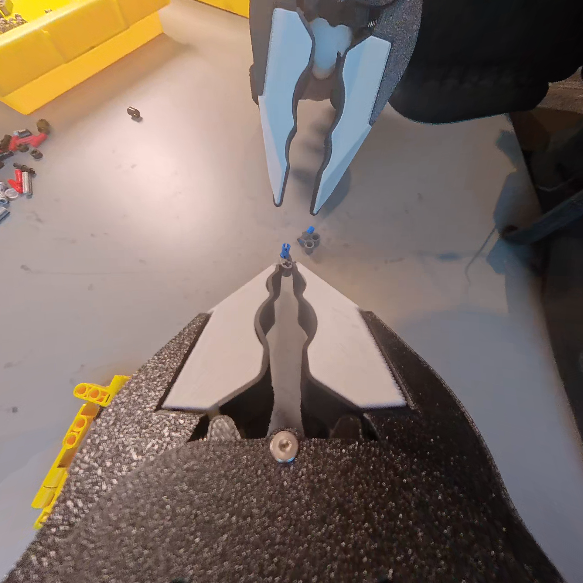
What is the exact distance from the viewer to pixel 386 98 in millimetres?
150

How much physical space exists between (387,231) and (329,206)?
0.053m

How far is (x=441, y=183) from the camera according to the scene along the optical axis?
0.724ft

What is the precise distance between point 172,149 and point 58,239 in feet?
0.397

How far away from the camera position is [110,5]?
9.01 inches

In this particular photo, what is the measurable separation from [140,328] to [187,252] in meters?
0.064

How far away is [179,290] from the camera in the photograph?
177mm

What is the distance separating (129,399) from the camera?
65 millimetres

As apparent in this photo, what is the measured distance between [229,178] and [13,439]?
0.225m

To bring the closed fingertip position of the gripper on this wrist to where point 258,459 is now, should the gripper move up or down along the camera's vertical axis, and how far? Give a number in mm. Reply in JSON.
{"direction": "down", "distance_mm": 49}

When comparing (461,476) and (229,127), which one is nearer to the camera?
(461,476)

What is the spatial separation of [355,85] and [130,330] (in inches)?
8.34

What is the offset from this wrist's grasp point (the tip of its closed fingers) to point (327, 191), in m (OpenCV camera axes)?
(0.025, -0.057, 0.021)

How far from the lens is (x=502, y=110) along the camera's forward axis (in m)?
0.253

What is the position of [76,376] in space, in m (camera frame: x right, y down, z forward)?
(-0.135, 0.053, 0.154)

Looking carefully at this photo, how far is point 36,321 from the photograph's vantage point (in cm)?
16.5

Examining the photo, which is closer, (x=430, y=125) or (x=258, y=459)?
(x=258, y=459)

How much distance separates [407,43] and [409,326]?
0.171m

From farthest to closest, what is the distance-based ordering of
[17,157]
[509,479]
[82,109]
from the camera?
[82,109], [17,157], [509,479]

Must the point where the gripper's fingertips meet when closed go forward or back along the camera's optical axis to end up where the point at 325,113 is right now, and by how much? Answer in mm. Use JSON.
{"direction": "forward", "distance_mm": 99}

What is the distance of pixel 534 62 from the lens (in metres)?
0.251

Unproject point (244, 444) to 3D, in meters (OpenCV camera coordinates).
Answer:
(-0.010, 0.033, 0.052)

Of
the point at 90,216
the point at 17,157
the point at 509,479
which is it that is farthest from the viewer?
the point at 17,157

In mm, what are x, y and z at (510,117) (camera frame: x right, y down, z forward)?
(240, -191, 268)

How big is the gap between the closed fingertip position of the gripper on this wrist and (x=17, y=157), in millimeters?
274

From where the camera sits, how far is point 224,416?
0.060 meters

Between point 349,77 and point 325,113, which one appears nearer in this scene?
point 349,77
